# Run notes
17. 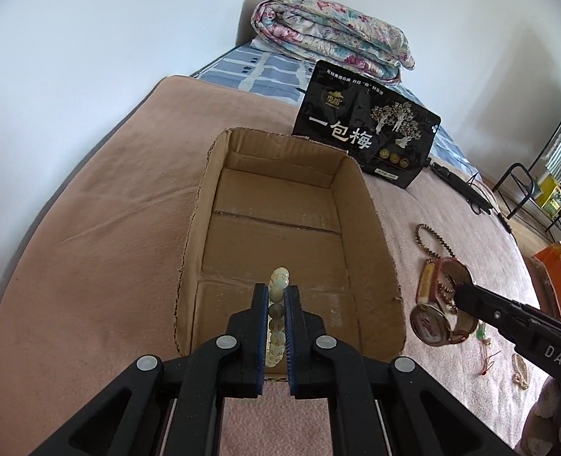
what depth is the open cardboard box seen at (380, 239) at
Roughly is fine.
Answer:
24 cm.
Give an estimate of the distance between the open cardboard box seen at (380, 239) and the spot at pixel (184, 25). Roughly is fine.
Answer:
58 cm.
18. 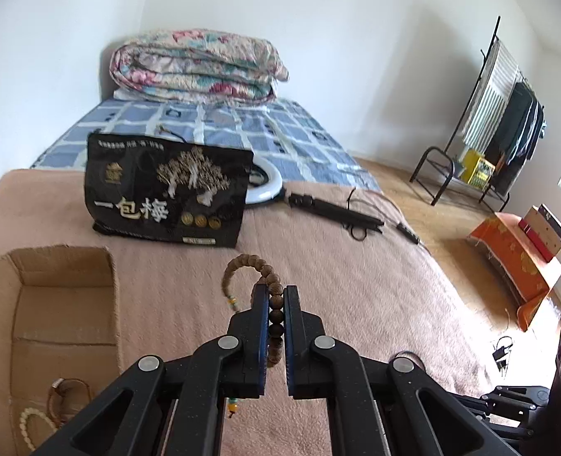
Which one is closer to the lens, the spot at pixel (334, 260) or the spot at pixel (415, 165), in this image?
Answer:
The spot at pixel (334, 260).
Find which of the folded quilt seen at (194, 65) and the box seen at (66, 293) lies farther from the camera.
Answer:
The folded quilt.
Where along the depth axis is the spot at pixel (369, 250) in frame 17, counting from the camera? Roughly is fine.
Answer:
25 cm.
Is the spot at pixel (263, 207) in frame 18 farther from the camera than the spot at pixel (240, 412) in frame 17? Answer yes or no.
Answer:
Yes.
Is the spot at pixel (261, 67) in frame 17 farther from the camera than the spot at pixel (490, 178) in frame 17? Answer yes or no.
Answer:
No.
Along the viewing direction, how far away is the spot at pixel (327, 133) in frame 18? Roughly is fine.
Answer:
108 cm.
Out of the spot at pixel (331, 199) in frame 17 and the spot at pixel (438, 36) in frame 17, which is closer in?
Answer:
The spot at pixel (331, 199) in frame 17.
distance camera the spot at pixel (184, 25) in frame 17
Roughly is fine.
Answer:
41 cm.
